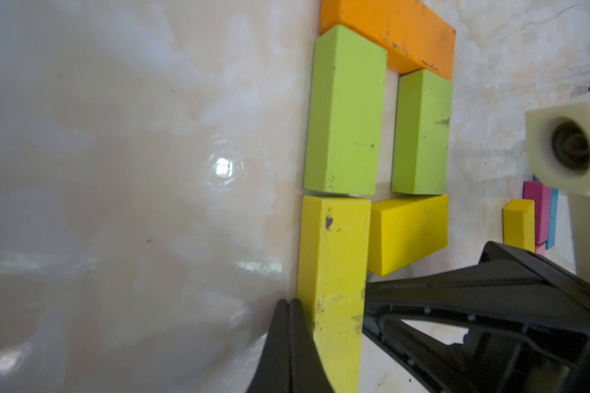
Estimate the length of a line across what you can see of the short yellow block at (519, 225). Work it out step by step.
Actual size ≈ 2.8 cm
Edges: (503, 226), (534, 225)
Apparent size = √((534 - 503)² + (226 - 225)²) = 31 px
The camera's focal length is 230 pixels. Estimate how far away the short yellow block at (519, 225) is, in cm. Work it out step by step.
Depth = focal length · actual size / apparent size = 230 · 2.8 / 31 = 20.8 cm
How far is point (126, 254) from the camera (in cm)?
6.8
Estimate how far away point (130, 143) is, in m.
0.067
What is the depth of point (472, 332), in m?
0.106
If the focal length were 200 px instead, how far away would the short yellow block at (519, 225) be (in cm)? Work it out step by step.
Depth = focal length · actual size / apparent size = 200 · 2.8 / 31 = 18.1 cm
